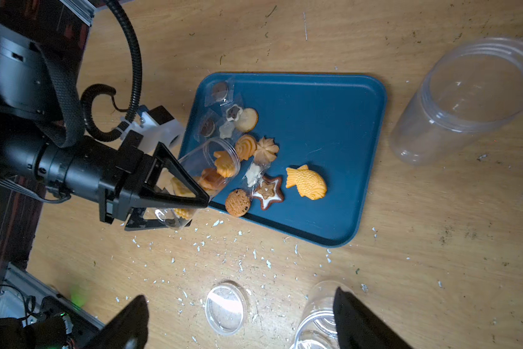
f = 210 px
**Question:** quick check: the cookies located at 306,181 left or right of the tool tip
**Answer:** Right.

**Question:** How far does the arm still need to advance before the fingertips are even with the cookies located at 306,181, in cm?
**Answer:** About 19.5 centimeters.

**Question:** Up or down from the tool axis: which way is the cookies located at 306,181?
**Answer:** Down.

